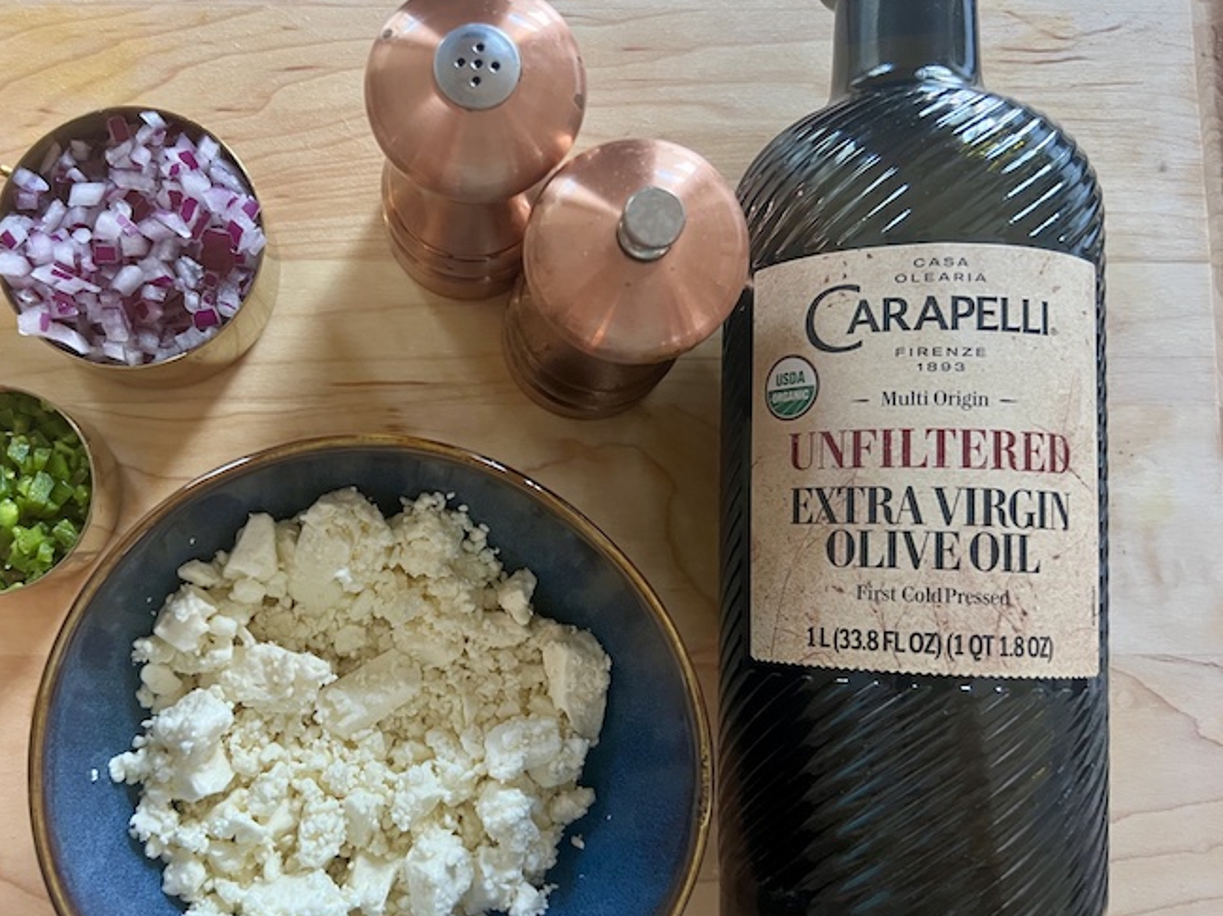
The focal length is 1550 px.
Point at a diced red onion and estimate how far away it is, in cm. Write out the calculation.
Position in the image: (130, 242)
Edge pixels: (2, 278), (259, 206)
Span in the image = sqrt((259 - 2)^2 + (278 - 206)^2) = 267 px
Real span: about 6.6 cm
Depth = focal length * real span / span in the image = 1550 * 6.6 / 267 = 38.3 cm
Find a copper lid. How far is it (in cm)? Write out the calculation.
Position in the image: (635, 251)
Edge pixels: (553, 328), (718, 174)
Span in the image = sqrt((718 - 553)^2 + (328 - 174)^2) = 226 px
Real span: about 4.8 cm
Depth = focal length * real span / span in the image = 1550 * 4.8 / 226 = 32.9 cm
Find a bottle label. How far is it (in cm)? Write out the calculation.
Position in the image: (926, 460)
Edge pixels: (922, 245), (929, 671)
Span in the image = sqrt((929 - 922)^2 + (671 - 245)^2) = 426 px
Real span: about 9.3 cm
Depth = focal length * real span / span in the image = 1550 * 9.3 / 426 = 33.8 cm
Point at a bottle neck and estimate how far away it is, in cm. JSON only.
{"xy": [907, 25], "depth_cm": 35.3}
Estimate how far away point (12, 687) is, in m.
0.41
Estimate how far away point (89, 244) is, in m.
0.39
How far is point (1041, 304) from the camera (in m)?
0.34
